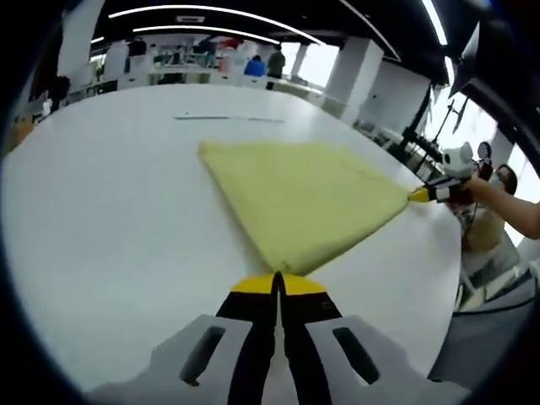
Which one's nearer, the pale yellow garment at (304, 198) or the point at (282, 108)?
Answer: The pale yellow garment at (304, 198) sits closer.
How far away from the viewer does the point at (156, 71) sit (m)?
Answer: The point at (156, 71) sits about 1.344 m away.
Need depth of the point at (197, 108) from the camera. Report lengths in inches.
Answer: Somewhere near 15.5 in.
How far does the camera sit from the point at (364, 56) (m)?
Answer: I'd say 2.673 m.
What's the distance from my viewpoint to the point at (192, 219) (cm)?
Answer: Estimated at 15.7 cm.
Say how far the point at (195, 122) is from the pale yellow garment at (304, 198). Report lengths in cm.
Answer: Straight line: 28.2 cm.
